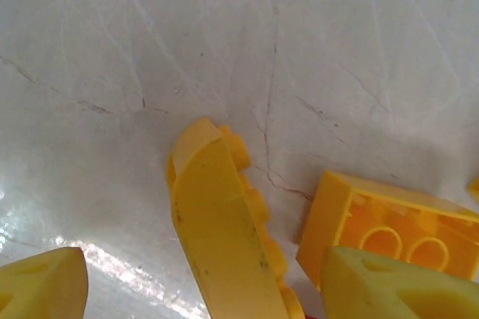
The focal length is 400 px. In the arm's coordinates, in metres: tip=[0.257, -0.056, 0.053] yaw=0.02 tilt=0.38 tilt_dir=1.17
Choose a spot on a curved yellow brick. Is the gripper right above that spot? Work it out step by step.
Curved yellow brick: at (225, 249)
Where the gripper would land: (199, 257)
Offset right in the picture ~ 0.007 m
Offset up in the picture ~ 0.001 m
Picture right, in the arm's axes = (cos(yaw), sin(yaw)) = (cos(0.02), sin(0.02)) = (1.000, 0.020)
Picture up, in the arm's axes = (-sin(yaw), cos(yaw)) = (-0.020, 1.000)
Move = offset right * picture right + offset up * picture up = 0.007 * (1.000, 0.020) + 0.001 * (-0.020, 1.000) = (0.007, 0.001) m
Target = tip + move = (0.257, -0.056) + (0.007, 0.001) = (0.264, -0.055) m
Distance to move = sqrt(0.007**2 + 0.001**2) = 0.007 m
Lined up (within 0.02 m)? 0.007 < 0.02, so yes
